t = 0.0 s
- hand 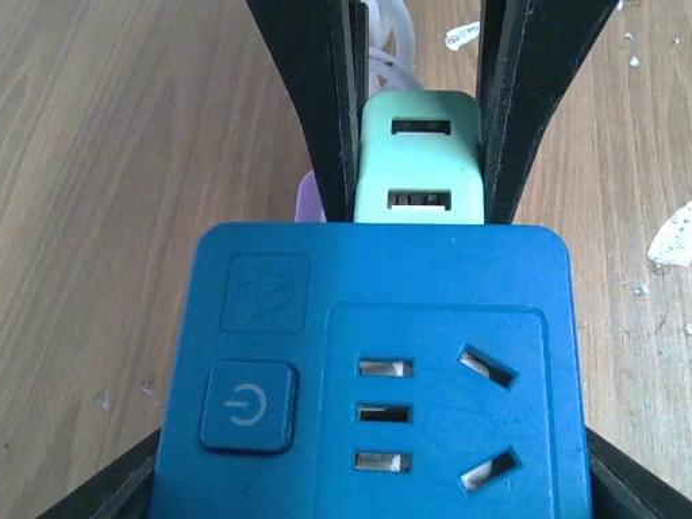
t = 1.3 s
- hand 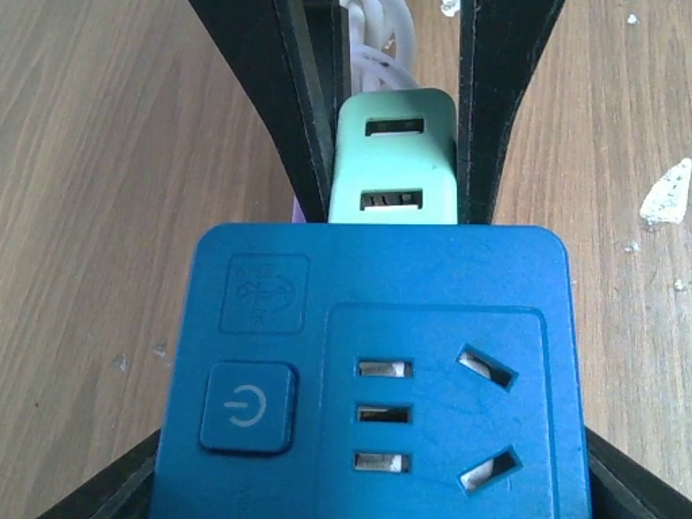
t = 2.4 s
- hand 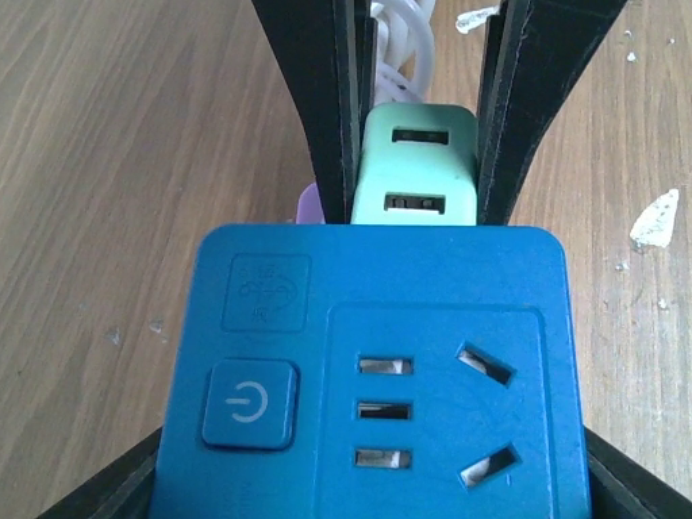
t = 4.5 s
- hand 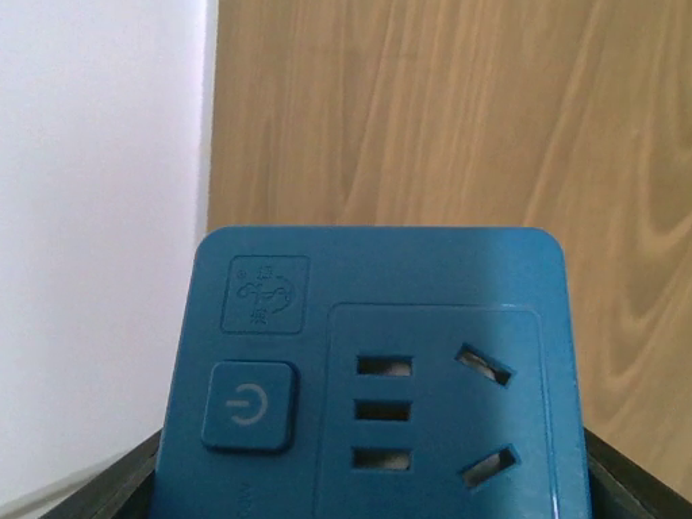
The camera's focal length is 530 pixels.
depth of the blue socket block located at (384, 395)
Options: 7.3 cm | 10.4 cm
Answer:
7.3 cm
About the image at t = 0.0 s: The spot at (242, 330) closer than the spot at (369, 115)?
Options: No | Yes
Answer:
Yes
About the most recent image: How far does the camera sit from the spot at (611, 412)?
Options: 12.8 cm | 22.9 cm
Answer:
22.9 cm
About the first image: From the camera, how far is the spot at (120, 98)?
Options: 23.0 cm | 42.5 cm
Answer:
23.0 cm
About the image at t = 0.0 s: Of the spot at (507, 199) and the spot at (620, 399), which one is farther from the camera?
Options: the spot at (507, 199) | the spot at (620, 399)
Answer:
the spot at (620, 399)
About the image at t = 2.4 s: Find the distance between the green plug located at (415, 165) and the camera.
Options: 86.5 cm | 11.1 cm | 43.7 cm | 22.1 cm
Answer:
11.1 cm
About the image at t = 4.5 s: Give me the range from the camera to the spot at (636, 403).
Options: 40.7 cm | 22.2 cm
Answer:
22.2 cm
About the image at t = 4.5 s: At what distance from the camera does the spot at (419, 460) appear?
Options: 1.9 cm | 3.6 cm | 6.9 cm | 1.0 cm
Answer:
6.9 cm
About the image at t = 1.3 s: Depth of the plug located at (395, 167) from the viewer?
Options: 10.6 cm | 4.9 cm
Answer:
10.6 cm
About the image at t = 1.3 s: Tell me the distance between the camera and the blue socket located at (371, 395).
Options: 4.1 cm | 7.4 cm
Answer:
7.4 cm
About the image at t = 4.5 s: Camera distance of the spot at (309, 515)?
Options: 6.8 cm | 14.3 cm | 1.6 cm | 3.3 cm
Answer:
6.8 cm
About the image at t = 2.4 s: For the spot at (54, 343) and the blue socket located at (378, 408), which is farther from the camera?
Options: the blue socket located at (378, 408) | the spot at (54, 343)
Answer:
the spot at (54, 343)
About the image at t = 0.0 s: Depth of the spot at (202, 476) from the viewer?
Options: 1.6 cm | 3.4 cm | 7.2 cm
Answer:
7.2 cm
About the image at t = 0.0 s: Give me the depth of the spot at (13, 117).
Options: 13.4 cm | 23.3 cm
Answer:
23.3 cm
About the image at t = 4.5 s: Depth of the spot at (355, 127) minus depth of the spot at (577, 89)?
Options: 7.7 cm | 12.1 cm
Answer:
7.7 cm
